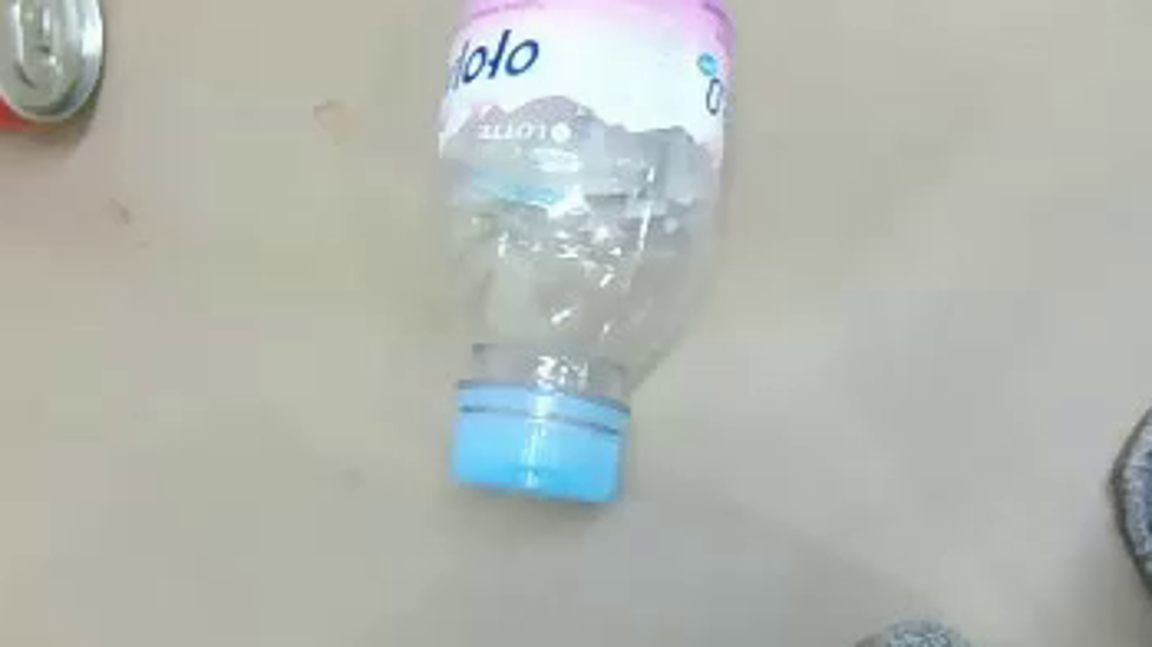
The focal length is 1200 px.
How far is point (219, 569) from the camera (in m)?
0.270
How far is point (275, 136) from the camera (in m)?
0.278
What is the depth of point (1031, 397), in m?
0.226
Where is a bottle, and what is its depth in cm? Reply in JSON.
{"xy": [585, 110], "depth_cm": 20.2}
